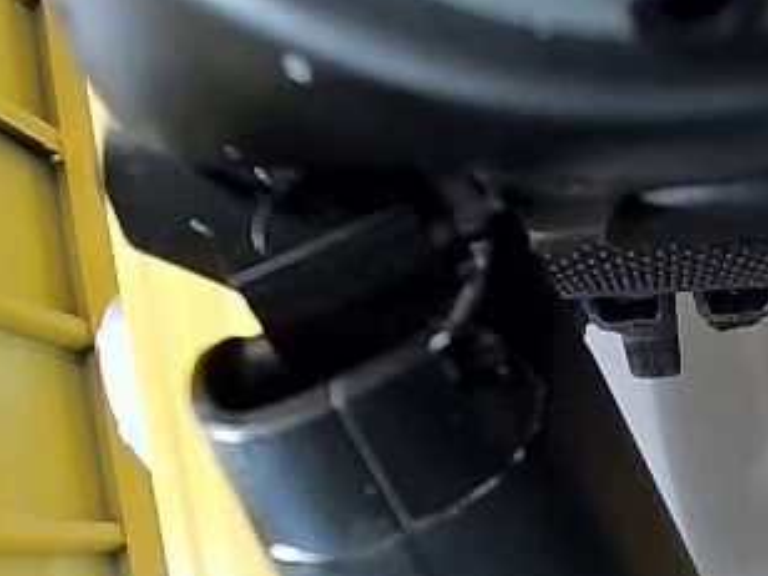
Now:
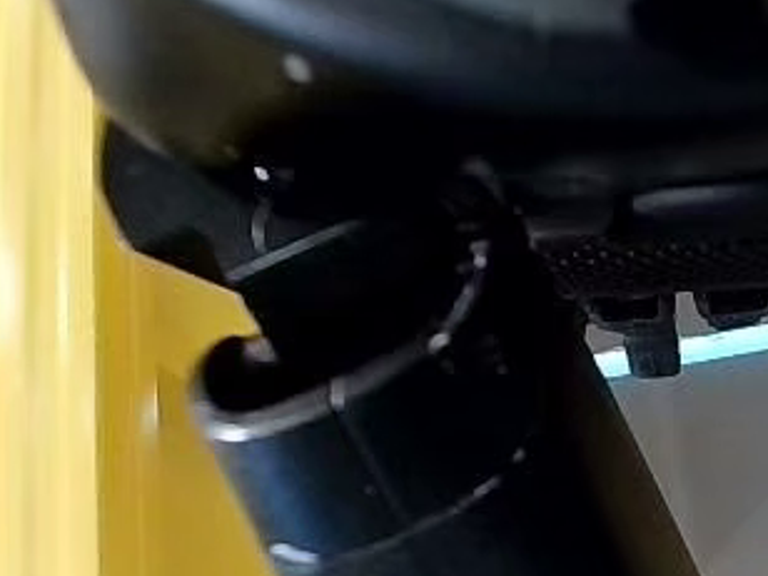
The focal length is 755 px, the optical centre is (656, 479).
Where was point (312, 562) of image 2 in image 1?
on the gripper
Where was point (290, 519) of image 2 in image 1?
on the gripper
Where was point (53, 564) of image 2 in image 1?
hidden
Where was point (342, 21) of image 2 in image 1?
on the gripper
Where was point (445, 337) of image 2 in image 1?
on the gripper
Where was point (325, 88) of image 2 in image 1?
on the gripper
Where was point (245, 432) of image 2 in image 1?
on the gripper
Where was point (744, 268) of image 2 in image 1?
on the gripper
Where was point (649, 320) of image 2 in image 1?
on the gripper
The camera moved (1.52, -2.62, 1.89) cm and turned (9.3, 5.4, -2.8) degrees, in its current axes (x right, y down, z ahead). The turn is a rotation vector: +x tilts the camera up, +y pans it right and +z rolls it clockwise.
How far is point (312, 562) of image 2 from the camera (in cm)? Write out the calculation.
Same point in image 1: it moves with the camera, so can't triangulate
Estimated depth ≈ 5.8 cm
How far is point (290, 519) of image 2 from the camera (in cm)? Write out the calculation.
Same point in image 1: it moves with the camera, so can't triangulate
Estimated depth ≈ 5.7 cm
